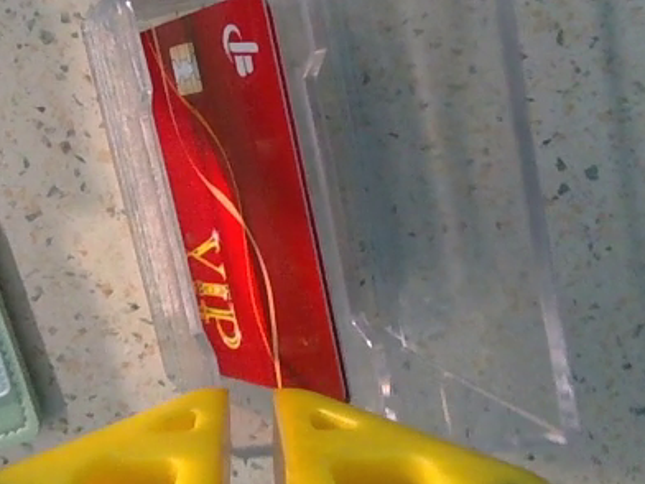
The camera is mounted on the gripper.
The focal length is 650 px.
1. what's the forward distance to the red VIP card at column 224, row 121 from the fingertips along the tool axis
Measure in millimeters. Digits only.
60
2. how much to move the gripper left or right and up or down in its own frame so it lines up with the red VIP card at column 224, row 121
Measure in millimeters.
5 to the left and 23 up
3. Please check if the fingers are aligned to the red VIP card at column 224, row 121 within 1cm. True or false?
false
